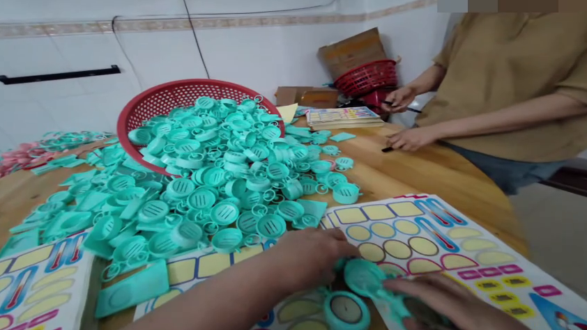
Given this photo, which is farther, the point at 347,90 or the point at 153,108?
the point at 347,90

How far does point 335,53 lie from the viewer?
60.02 inches

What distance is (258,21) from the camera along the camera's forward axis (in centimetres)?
134.1

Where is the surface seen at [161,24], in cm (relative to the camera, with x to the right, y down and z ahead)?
(-76.4, -108.3, 108.4)

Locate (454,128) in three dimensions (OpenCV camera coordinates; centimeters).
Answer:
(37.6, -11.7, 54.0)

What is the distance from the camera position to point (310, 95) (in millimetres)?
1476

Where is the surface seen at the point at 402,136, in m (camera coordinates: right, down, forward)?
(0.277, -0.101, 0.579)

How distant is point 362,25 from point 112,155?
7.646 ft

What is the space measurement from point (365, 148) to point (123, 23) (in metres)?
1.539

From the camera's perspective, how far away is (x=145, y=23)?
3.449 feet

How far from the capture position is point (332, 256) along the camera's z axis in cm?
26.0

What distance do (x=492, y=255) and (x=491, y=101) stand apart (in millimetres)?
443

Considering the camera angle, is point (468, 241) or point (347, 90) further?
point (347, 90)

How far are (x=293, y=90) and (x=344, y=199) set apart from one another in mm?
1336

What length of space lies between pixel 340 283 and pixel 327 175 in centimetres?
25.5

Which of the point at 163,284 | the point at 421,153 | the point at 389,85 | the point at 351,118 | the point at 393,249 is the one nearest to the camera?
the point at 163,284

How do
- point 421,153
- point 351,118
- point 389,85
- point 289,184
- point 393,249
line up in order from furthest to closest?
point 389,85 > point 351,118 > point 421,153 > point 289,184 > point 393,249

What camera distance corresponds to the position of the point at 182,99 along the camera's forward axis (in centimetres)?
58.0

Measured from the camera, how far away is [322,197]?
18.21 inches

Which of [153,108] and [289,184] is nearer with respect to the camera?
[289,184]

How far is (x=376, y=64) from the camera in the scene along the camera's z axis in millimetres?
1630

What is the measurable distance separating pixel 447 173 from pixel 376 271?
0.373m

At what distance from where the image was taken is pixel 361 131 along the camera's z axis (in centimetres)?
82.2
